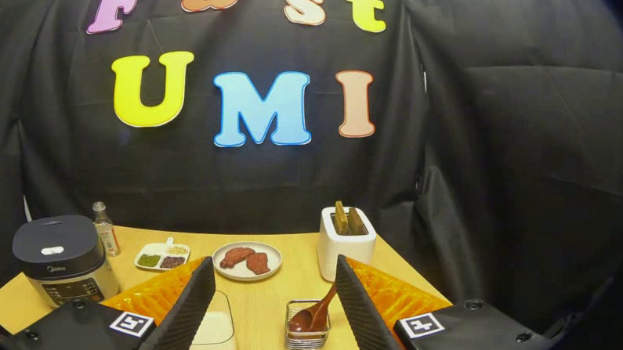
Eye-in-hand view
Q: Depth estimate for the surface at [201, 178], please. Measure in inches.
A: Its depth is about 32.8 in.
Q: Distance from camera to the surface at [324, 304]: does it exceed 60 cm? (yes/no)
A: no
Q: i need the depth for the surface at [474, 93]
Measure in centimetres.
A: Looks like 79.6 cm.
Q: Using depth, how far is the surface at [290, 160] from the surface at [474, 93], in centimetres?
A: Best guess: 80.8 cm.
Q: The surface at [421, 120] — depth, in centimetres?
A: Estimated at 103.7 cm.
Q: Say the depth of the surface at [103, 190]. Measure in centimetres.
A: Estimated at 70.6 cm.
